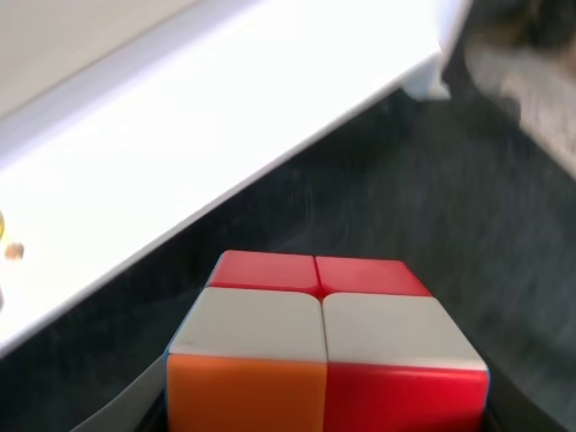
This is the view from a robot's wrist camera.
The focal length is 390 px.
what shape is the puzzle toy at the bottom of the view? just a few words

a cube

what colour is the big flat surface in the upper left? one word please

white

Does the gap between the lens and the spot at (149,144) exceed 0.5 meters? (Y/N)

N

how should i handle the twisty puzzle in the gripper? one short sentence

grip it firmly but gently on opposite sides so its layers don't twist.

Is the camera more than 0.3 meters away from the worktop at (532,240)? (Y/N)

Y

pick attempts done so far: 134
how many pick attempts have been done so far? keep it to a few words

134 pick attempts

Length of the straight line joining the worktop at (532,240) and the spot at (149,144)? Answer in a sentence.

Going straight from the worktop at (532,240) to the spot at (149,144) covers 0.357 meters.

